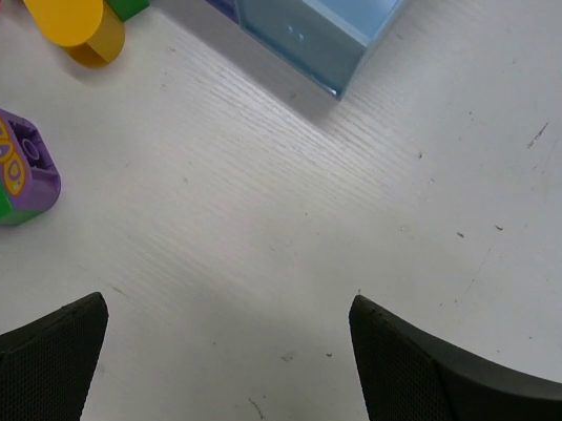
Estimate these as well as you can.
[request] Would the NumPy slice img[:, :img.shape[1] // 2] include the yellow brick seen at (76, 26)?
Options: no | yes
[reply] yes
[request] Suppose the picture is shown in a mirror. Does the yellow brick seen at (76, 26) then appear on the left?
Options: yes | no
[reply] no
